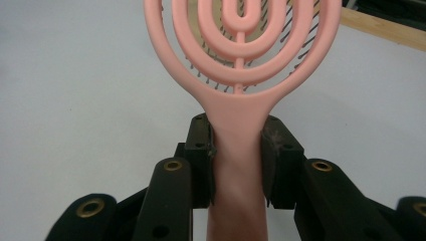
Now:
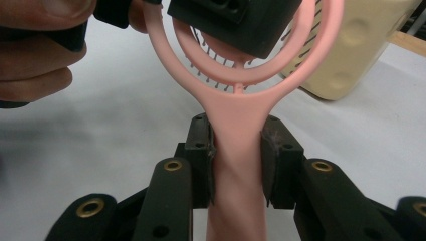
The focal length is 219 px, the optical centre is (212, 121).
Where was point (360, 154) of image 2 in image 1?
hidden
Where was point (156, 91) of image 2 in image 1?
[81, 76]
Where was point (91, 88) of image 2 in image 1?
[21, 82]
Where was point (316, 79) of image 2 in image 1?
hidden
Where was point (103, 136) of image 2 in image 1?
[34, 120]
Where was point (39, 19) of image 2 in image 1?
out of view
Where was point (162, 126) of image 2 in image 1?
[86, 104]
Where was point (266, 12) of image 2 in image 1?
moved
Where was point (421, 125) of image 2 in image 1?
hidden
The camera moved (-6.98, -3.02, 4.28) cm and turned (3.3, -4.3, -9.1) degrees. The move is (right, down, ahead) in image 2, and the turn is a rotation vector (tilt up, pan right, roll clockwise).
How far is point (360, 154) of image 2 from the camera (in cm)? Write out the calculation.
In image 1: hidden, so can't triangulate
Estimated depth ≈ 19.8 cm
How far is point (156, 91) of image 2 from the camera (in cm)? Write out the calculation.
In image 1: (81, 76)
Lens distortion: small
With the camera's turn undone = (81, 76) rotated by (-3.3, 4.3, 9.1) degrees = (111, 73)
Disparity in x = 111 - 156 = -45 px
Pixels from centre = 111 - 212 = -101 px
Depth = (focal length * move right - pixels from centre * move ahead) / disparity = (219 * (-6.98) - (-101) * 4.28) / (-45) = (-1528.62 - (-432.28)) / (-45) = -1096.34 / (-45) = 24.4 cm
